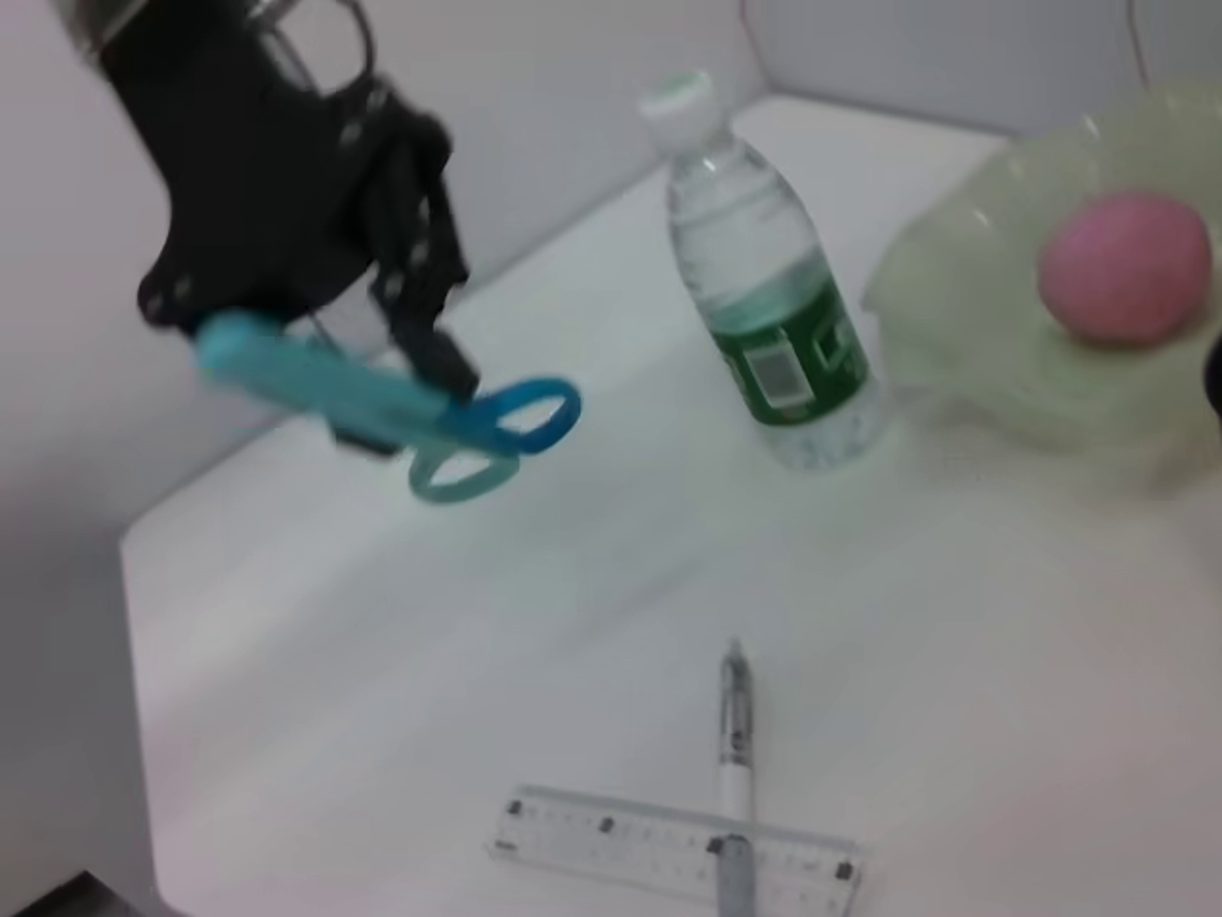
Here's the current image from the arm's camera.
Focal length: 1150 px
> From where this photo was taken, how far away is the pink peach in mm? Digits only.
469
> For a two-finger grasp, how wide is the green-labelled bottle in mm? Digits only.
59
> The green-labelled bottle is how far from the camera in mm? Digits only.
484
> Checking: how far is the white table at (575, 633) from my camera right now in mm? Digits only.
522
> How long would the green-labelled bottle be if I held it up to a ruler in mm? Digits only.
183
